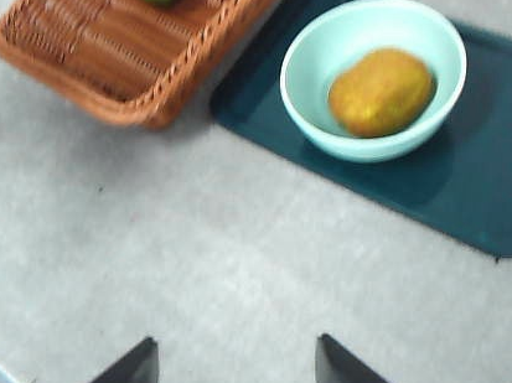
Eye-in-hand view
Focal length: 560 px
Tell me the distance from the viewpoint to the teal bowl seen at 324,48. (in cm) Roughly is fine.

41

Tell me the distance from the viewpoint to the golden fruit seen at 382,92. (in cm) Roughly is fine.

37

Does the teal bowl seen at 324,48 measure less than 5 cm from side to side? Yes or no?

No

